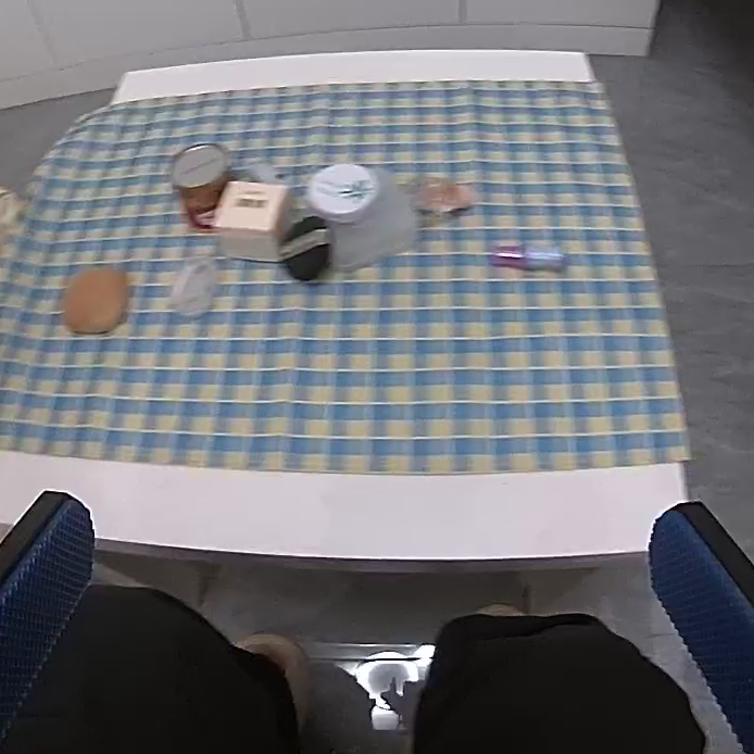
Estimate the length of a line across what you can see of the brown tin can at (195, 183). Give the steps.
True span ≈ 6.5 cm
Edges: (183, 213), (212, 144)
Span in the image = sqrt((212 - 183)^2 + (213 - 144)^2) = 75 px
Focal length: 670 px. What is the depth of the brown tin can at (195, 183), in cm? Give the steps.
Distance = focal length * true span / span in the image = 670 * 6.5 / 75 = 58.1 cm
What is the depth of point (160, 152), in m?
0.657
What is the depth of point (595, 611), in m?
0.801
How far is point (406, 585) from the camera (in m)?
0.854
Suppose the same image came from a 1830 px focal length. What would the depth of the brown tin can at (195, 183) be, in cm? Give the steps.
Distance = focal length * true span / span in the image = 1830 * 6.5 / 75 = 158.6 cm
